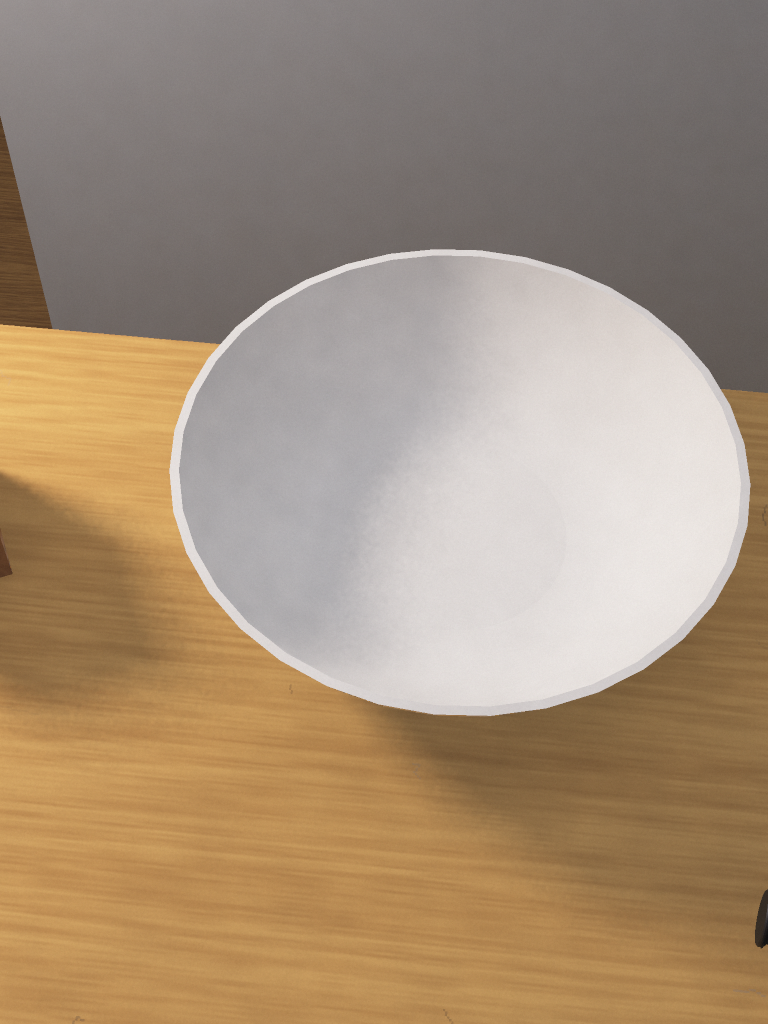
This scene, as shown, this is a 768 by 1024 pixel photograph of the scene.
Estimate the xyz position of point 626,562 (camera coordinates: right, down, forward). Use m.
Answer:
(0.081, 0.017, 0.507)

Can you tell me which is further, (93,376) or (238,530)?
(93,376)

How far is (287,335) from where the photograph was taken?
529 mm

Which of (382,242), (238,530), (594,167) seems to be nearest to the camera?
(238,530)

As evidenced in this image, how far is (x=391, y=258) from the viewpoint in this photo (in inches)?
21.09

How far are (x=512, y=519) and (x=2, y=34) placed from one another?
1.810 feet

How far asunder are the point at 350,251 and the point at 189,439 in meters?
0.556

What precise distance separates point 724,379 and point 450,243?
9.15 inches

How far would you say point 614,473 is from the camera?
52.7 cm

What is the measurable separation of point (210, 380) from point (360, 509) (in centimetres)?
6.9

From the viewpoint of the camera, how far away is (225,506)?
50.0cm

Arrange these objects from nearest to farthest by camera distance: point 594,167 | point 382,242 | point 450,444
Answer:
point 450,444 < point 594,167 < point 382,242

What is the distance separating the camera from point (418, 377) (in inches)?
21.60

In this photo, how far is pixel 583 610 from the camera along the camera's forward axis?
1.641ft

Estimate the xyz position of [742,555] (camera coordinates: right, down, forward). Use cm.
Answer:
(12.3, 1.5, 52.2)

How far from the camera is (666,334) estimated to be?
517 mm

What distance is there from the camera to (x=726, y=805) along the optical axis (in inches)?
18.45

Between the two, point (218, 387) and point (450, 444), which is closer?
point (218, 387)

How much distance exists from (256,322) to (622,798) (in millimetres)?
199

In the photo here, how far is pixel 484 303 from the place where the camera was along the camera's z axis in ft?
1.785

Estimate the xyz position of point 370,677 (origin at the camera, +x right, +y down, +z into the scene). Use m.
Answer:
(-0.004, 0.051, 0.469)

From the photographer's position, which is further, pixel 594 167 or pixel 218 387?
pixel 594 167

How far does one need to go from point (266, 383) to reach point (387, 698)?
14.0cm
